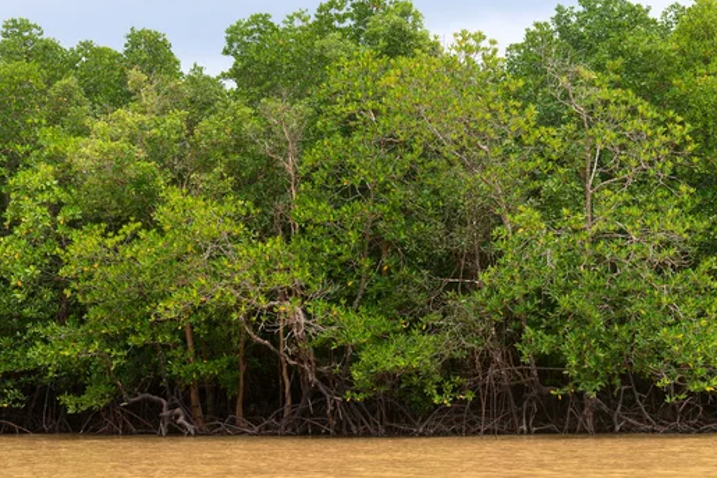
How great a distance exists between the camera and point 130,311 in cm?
1162

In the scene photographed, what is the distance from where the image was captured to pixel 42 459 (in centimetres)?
849

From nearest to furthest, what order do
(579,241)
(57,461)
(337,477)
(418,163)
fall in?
(337,477) → (57,461) → (579,241) → (418,163)

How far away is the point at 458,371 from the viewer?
12503 millimetres

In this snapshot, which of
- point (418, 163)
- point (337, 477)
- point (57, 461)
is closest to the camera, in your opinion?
point (337, 477)

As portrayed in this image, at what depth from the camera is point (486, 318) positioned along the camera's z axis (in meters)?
11.4

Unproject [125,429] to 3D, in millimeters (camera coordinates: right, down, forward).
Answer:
(-3949, 3240, 13322)

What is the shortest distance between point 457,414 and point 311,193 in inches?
161

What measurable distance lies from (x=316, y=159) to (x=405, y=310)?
2727mm

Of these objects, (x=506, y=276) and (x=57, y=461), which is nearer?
(x=57, y=461)

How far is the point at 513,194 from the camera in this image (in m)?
11.4

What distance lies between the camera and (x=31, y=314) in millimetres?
12511

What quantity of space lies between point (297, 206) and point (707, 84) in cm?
665

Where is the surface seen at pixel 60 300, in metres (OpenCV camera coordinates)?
(-5.14, 1.06, 13.47)

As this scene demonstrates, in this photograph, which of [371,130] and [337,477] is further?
[371,130]

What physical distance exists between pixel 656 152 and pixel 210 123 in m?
7.02

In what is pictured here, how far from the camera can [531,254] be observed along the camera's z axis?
10315 mm

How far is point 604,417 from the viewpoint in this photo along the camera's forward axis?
1208 centimetres

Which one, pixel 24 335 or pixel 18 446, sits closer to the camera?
pixel 18 446

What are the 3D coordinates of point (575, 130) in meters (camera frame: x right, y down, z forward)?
(3.42, -1.71, 12.47)

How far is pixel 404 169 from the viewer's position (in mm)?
11712

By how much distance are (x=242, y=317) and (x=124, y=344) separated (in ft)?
9.97

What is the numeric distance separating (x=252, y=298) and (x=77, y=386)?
5447 millimetres
